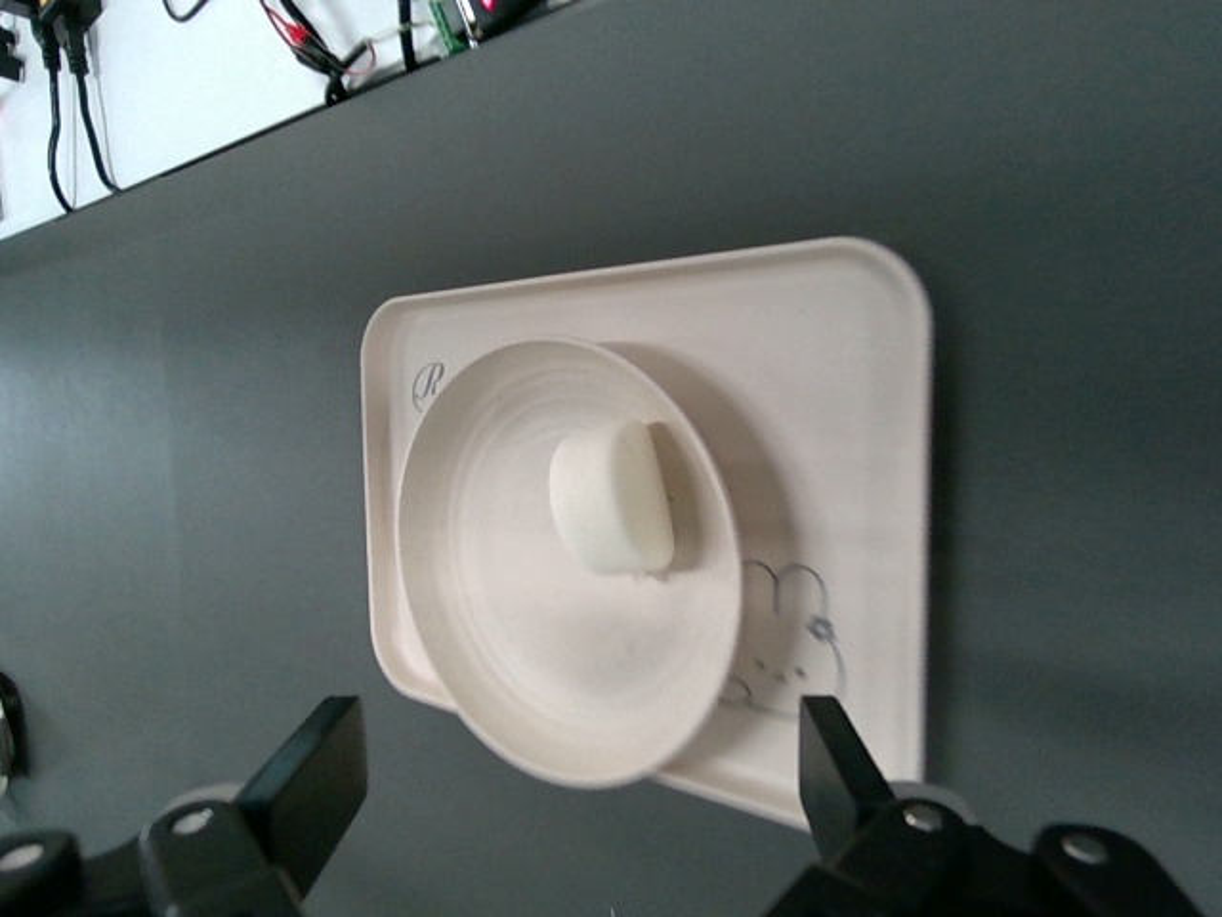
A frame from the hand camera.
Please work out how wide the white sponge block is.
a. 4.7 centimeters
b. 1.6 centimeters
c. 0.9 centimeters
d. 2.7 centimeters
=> a. 4.7 centimeters
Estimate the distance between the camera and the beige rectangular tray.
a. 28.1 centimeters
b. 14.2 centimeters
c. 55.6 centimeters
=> a. 28.1 centimeters
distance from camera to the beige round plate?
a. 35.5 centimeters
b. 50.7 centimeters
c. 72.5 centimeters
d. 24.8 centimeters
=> a. 35.5 centimeters
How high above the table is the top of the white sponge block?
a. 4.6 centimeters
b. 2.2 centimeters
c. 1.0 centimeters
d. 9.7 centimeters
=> a. 4.6 centimeters
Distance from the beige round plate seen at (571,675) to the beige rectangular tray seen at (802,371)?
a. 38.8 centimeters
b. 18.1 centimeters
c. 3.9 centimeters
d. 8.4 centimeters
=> b. 18.1 centimeters
